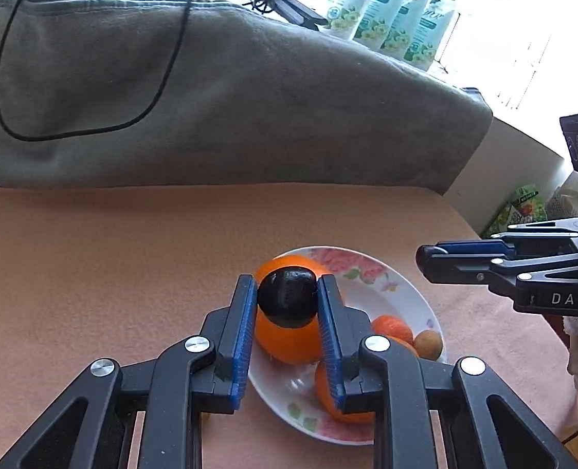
> Tell me if point [263, 235] is beyond 100 mm from the camera.
yes
> Tell me if point [127, 180] is beyond 200 mm from the camera.
yes
> Tell me if point [93, 20] is beyond 310 mm from the camera.
no
> Tell me if point [251, 156] is beyond 100 mm from the camera.
yes
> Tell me if point [257, 243] is beyond 700 mm from the camera.
no
> Tell me if point [522, 36] is beyond 2600 mm from the camera.
no
> Please report the distance between the lens and point [440, 405]. Use mm.
67 mm
> Please estimate how far point [127, 180] lies from point [263, 235]. Use mm.
145 mm
